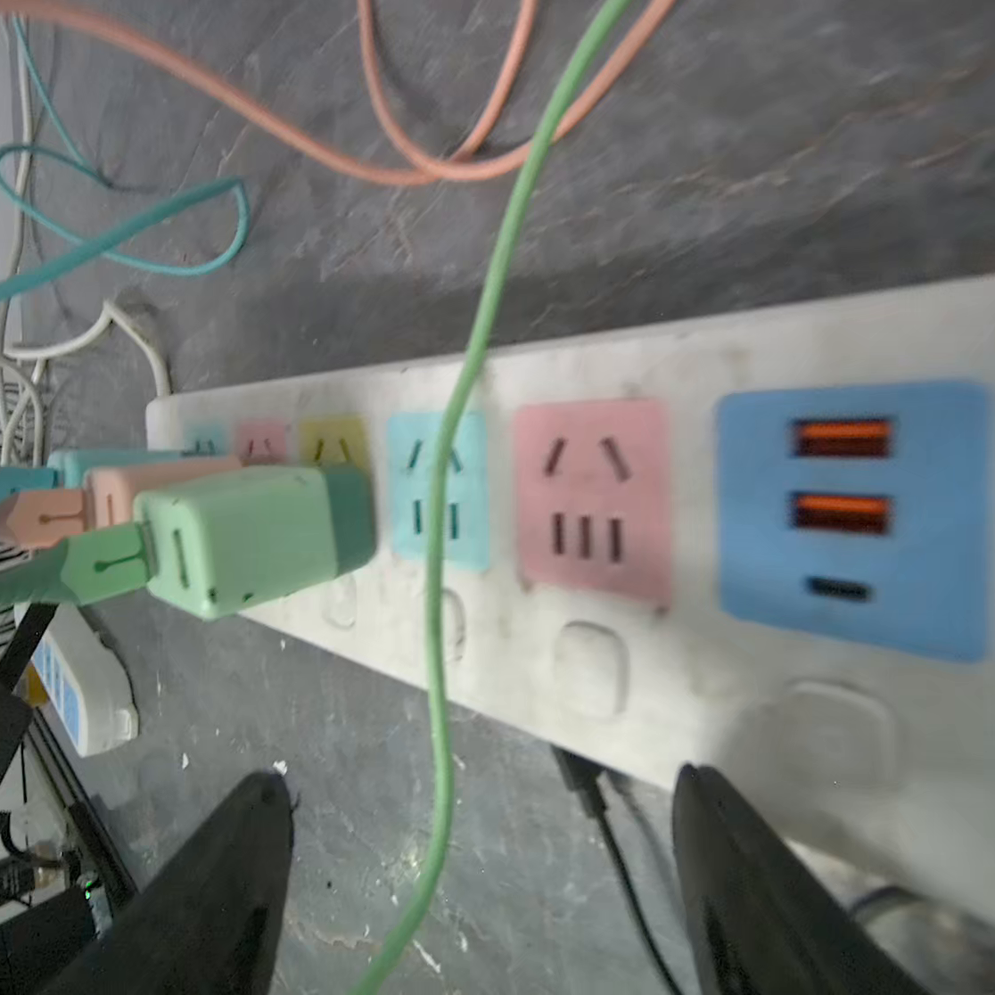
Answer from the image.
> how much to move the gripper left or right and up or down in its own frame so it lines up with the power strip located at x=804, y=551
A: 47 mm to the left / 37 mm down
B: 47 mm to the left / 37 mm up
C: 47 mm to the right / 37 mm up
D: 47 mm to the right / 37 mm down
C
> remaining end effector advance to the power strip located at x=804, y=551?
11 mm
